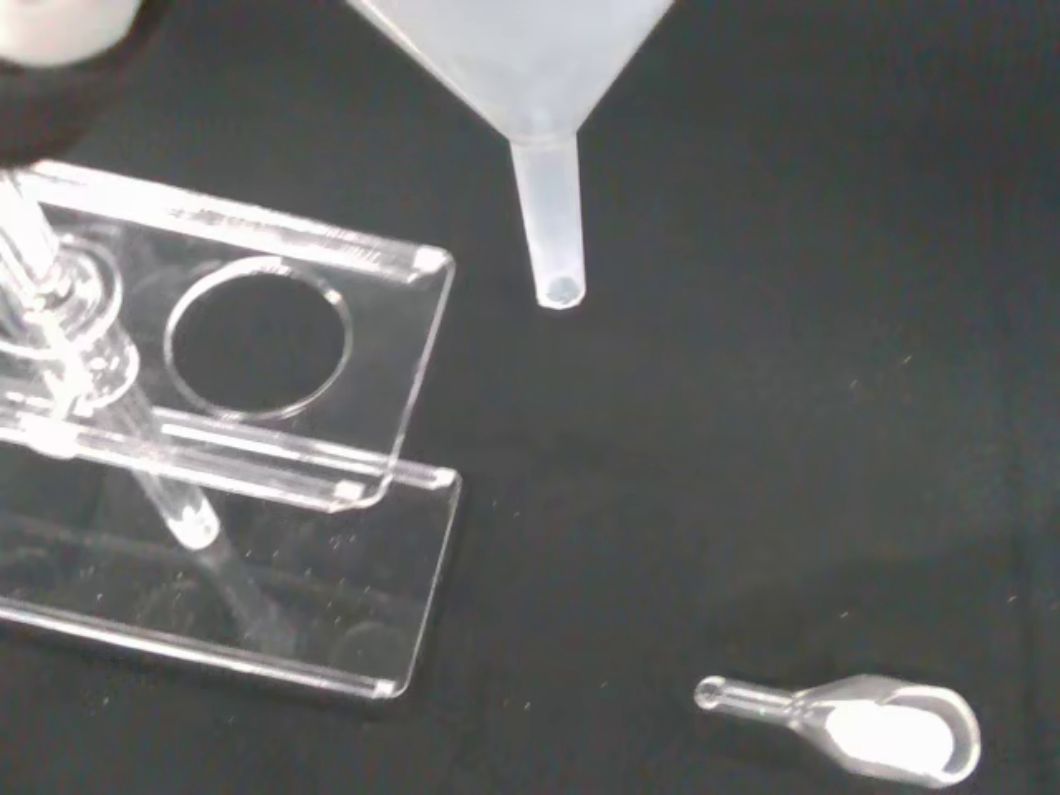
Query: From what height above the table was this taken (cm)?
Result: 40.4 centimeters
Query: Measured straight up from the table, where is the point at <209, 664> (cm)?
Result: 0.0 centimeters
